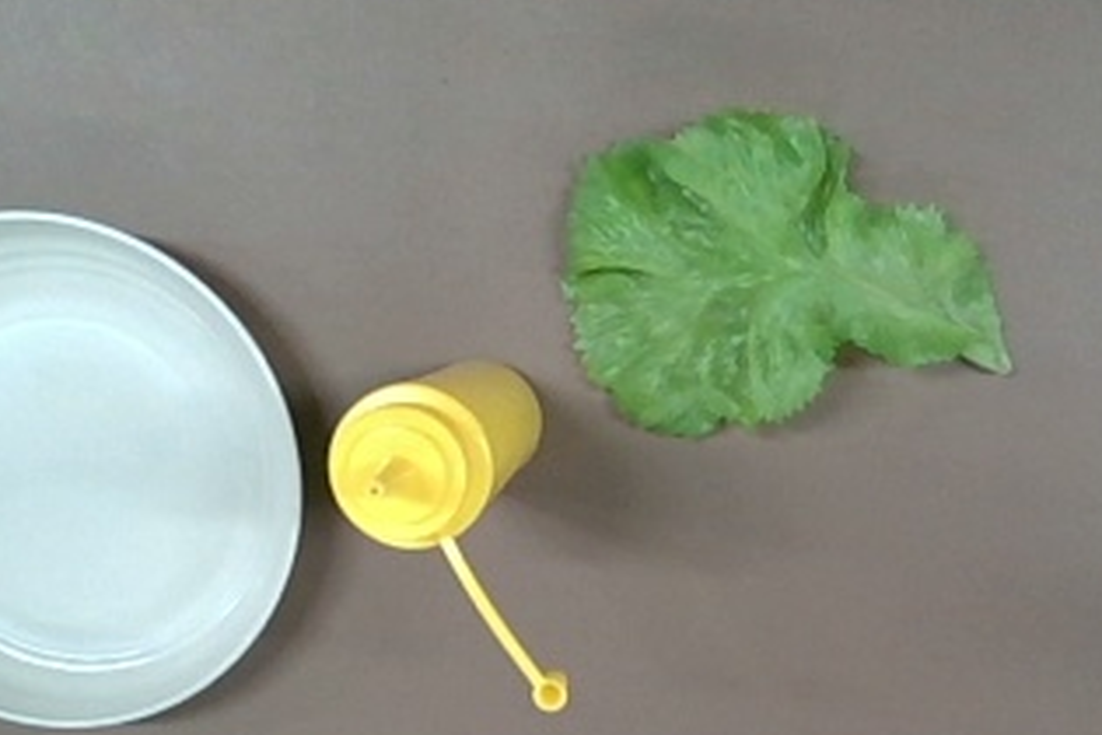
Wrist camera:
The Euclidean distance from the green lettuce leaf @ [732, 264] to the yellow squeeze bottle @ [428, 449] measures 17.0 cm.
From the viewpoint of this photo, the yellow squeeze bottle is 37.7 cm away.
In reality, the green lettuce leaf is 14.2 cm wide.
